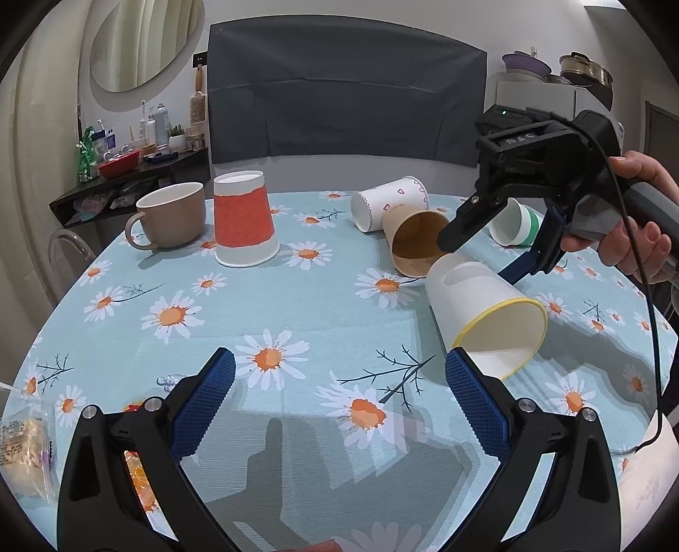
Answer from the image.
Input: Taking the red-banded cup seen at (244, 219) as the closer one, how much farther is the heart-print cup seen at (388, 202)?
(A) 0.035 m
(B) 0.074 m
(C) 0.340 m
(D) 0.159 m
Output: B
Input: I want to know how far the brown mug seen at (172, 221) is from the camera.
(A) 0.032 m
(B) 0.266 m
(C) 0.132 m
(D) 0.065 m
Output: B
Input: does the green-banded cup seen at (516, 229) exceed 0.64 m in distance from the camera
(A) No
(B) Yes
Output: A
Input: Which one is deeper in the image, the brown cup seen at (418, 244) or the point at (464, 425)?
(A) the brown cup seen at (418, 244)
(B) the point at (464, 425)
Output: A
Input: Determine whether the point at (340, 488) is positioned farther from the camera than the point at (470, 225).
(A) No
(B) Yes
Output: A
Input: Estimate the distance between the camera and the point at (221, 141).
(A) 3.555 m
(B) 1.728 m
(C) 0.840 m
(D) 7.314 m
Output: C
